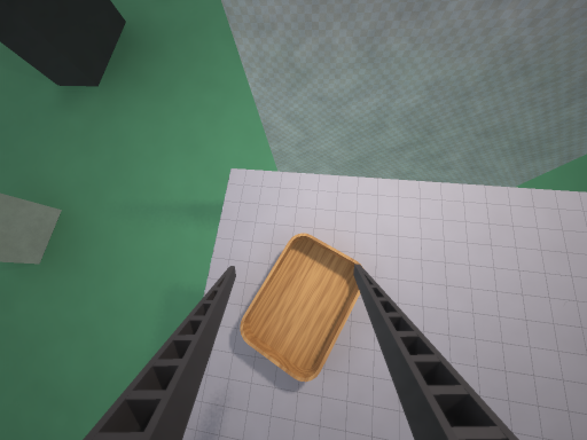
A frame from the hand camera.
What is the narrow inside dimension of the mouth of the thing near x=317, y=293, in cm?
13.6 cm

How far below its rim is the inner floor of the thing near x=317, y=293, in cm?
3.7 cm

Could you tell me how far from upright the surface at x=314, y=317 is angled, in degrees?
90°

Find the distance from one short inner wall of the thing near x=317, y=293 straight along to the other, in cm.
19.5 cm

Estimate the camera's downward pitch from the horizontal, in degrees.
74°

